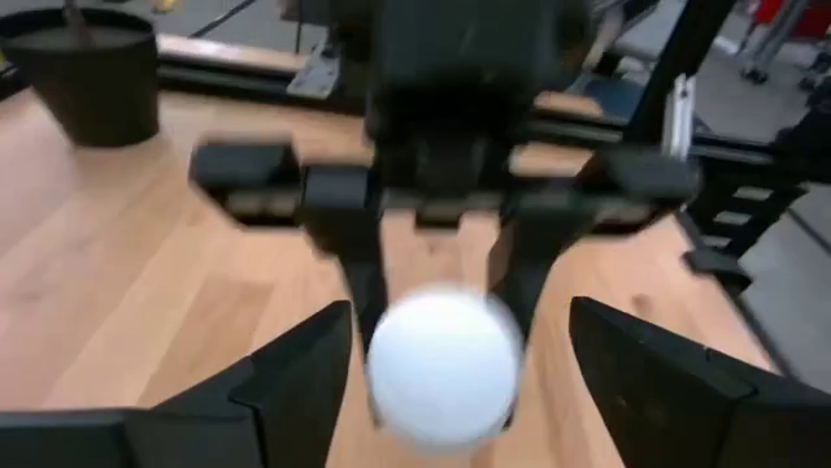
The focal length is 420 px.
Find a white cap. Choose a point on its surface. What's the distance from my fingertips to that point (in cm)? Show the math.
Where the fingertips would meet: at (458, 312), depth ≈ 11.0 cm
White cap: at (446, 345), depth ≈ 9.7 cm
Ahead = object depth - fingertip depth = 9.7 - 11.0 = -1.3 cm
Right of the fingertips ≈ -0.4 cm
Down from the fingertips ≈ 0.5 cm
Straight-line distance = √(ahead² + right² + down²) = √((-1.3)² + (-0.4)² + 0.5²) = 1.4 cm
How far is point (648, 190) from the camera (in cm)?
14.2
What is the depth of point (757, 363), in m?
0.306
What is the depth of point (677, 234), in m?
0.418
